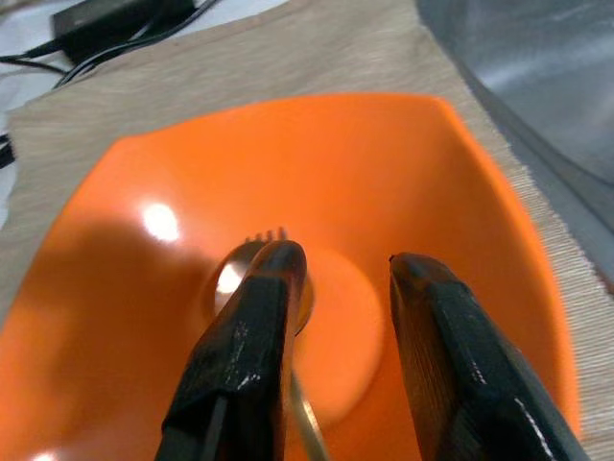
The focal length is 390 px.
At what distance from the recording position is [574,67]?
0.476 meters

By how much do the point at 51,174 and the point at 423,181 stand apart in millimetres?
265

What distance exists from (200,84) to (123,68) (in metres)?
0.085

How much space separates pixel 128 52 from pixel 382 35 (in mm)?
237

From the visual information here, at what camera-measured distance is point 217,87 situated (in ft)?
0.992

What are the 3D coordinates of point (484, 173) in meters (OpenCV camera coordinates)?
(0.062, -0.021, 0.138)

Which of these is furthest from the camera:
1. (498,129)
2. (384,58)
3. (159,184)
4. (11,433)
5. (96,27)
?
(96,27)

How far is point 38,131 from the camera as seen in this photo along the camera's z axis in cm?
30.2

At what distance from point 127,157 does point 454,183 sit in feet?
0.476

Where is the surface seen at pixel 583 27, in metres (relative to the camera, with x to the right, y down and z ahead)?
(0.329, -0.247, 0.468)

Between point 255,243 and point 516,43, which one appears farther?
point 516,43

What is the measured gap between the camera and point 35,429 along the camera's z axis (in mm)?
127

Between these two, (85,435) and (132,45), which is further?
(132,45)

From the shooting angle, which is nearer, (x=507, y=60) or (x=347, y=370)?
(x=347, y=370)

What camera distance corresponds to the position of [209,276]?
18.9 centimetres

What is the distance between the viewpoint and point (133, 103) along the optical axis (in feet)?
1.014

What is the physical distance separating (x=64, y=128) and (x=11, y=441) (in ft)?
0.823

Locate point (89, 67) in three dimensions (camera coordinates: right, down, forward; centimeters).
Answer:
(-20.1, -14.9, 35.0)

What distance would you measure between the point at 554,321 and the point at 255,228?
13.1 centimetres

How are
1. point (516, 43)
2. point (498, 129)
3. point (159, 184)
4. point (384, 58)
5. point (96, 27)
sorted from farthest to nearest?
point (516, 43) > point (96, 27) > point (384, 58) > point (498, 129) > point (159, 184)

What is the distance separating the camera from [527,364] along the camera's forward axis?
2.40 inches

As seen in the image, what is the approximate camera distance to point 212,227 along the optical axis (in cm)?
19.1

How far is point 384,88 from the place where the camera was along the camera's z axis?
0.261m
